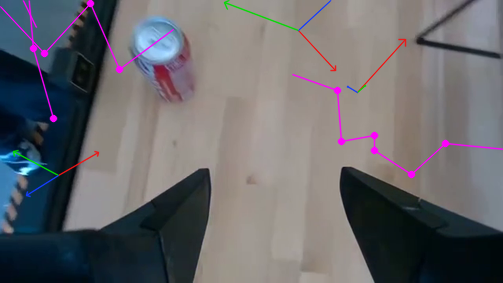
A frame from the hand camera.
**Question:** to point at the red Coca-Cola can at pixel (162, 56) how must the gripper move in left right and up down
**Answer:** Left: 10.6 centimetres, up: 4.5 centimetres.

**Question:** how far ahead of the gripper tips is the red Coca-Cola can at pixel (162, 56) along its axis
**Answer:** 19.0 centimetres.

